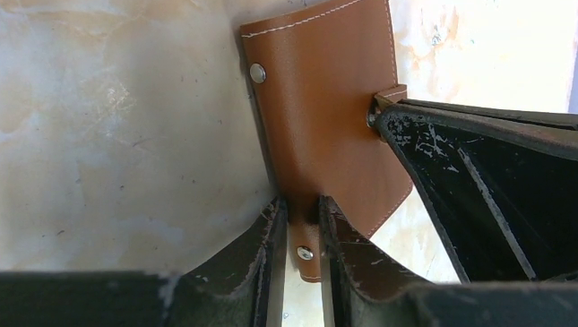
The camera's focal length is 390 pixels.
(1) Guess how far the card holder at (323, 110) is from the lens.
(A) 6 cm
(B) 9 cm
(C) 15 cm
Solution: C
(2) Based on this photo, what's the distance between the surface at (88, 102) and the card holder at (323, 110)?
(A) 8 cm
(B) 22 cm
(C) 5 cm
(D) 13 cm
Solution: A
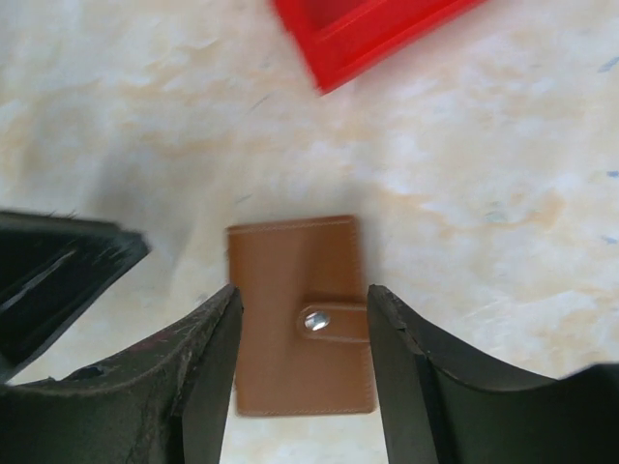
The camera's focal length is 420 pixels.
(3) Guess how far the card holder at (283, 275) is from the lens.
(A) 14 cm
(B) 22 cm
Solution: B
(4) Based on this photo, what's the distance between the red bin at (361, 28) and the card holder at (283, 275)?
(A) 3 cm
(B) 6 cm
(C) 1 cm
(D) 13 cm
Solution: D
